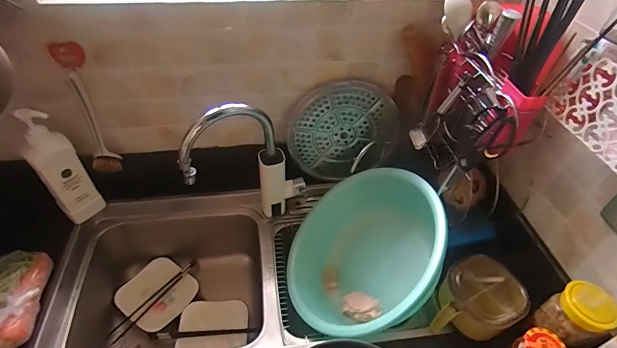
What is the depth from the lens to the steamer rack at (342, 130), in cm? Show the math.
Opposite edges: (286, 129), (398, 129)
Actual size across the line of sight ≈ 28.2 cm
Size in the image = 398 − 286 = 112 px
Focal length ≈ 370 px
Depth = focal length × actual size / size in the image = 370 × 28.2 / 112 = 93.2 cm
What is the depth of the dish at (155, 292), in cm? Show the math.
Opposite edges: (110, 334), (196, 261)
Actual size across the line of sight ≈ 29.9 cm
Size in the image = √((196 − 110)² + (334 − 261)²) = 113 px
Depth = focal length × actual size / size in the image = 370 × 29.9 / 113 = 97.9 cm
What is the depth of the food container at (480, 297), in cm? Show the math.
Opposite edges: (437, 297), (529, 298)
Actual size across the line of sight ≈ 18.1 cm
Size in the image = √((529 − 437)² + (298 − 297)²) = 92 px
Depth = focal length × actual size / size in the image = 370 × 18.1 / 92 = 72.8 cm
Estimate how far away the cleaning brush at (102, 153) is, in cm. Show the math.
Opposite edges: (74, 70), (103, 172)
Actual size across the line of sight ≈ 23.0 cm
Size in the image = √((103 − 74)² + (172 − 70)²) = 106 px
Depth = focal length × actual size / size in the image = 370 × 23.0 / 106 = 80.3 cm
